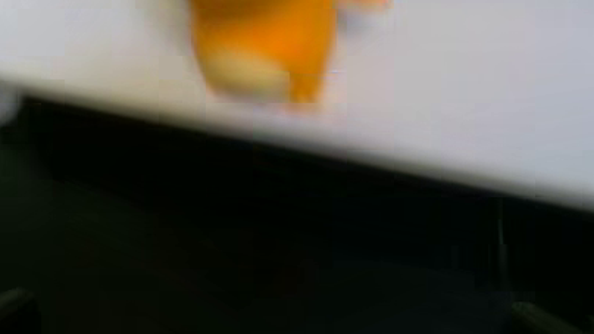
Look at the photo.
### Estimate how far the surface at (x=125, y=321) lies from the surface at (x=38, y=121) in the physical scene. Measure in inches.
7.1 inches

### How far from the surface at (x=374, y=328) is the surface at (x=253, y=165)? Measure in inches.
5.2 inches

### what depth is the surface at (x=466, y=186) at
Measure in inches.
12.6 inches

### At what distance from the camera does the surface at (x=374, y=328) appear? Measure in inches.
11.0 inches

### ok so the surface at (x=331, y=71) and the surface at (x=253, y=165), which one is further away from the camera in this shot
The surface at (x=253, y=165)

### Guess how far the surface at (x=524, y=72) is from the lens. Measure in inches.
9.7 inches

